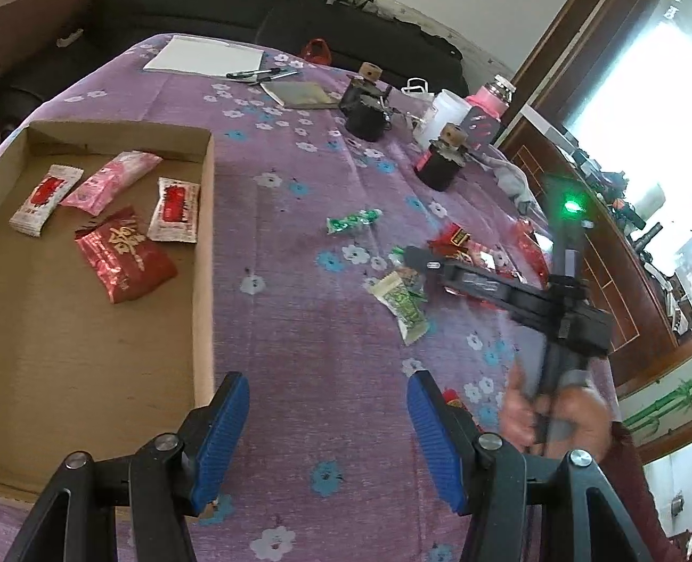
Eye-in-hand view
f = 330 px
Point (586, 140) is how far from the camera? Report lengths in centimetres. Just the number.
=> 119.7
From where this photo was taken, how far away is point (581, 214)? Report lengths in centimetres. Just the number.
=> 16.6
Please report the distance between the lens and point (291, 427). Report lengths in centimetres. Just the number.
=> 18.5
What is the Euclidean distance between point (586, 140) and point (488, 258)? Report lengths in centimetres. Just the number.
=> 148.0
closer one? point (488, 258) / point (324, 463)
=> point (324, 463)
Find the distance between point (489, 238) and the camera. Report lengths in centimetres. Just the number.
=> 41.9
